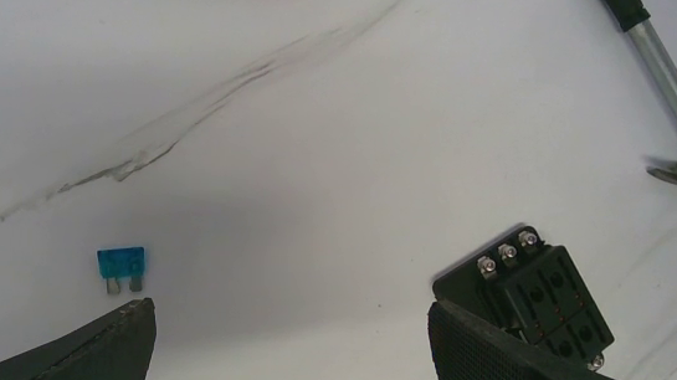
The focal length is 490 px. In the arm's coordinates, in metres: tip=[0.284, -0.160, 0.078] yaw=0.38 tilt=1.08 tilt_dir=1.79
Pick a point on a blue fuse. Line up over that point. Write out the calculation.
Blue fuse: at (118, 263)
Spot straight below the gripper: (232, 315)
Gap right in the image ≈ -0.048 m
Gap up in the image ≈ 0.022 m
Image right, in the arm's axes = (cos(yaw), sin(yaw)) = (cos(0.38), sin(0.38)) = (0.929, 0.371)
Image up, in the arm's axes = (-sin(yaw), cos(yaw)) = (-0.371, 0.929)
Move = gap right × image right + gap up × image up = -0.048 × (0.929, 0.371) + 0.022 × (-0.371, 0.929) = (-0.053, 0.003) m
Goal = tip + move = (0.284, -0.160) + (-0.053, 0.003) = (0.231, -0.157) m
Length of the move = √((-0.053)² + 0.003²) = 0.053 m
Lined up before moving (within 0.02 m)? 0.053 ≥ 0.02, so no
